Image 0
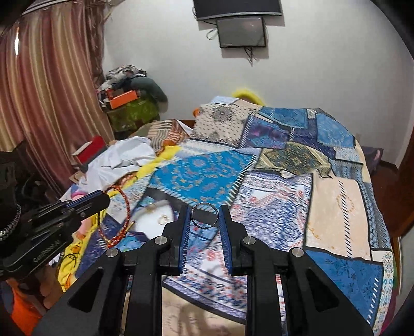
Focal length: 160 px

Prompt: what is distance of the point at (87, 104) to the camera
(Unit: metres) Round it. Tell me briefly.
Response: Its depth is about 1.32 meters.

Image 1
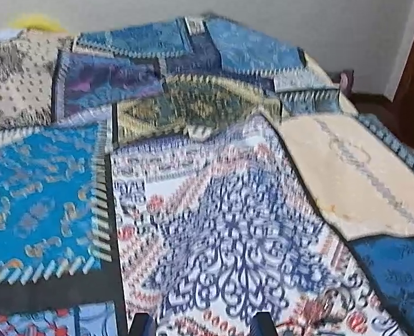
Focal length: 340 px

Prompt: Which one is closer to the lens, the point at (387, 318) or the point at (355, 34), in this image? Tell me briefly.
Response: The point at (387, 318) is closest.

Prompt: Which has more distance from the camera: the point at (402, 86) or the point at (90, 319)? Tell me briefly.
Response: It's the point at (402, 86).

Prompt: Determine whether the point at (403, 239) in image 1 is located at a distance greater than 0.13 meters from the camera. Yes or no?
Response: yes

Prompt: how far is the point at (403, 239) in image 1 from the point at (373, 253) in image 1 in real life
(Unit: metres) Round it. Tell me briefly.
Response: It comes to 0.04 meters.

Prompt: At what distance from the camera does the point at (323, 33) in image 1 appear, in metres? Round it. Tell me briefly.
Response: The point at (323, 33) in image 1 sits about 1.69 meters away.

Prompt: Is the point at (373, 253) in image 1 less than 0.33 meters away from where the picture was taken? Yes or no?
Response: yes

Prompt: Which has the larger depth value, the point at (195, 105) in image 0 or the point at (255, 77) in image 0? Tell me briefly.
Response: The more distant is the point at (195, 105) in image 0.

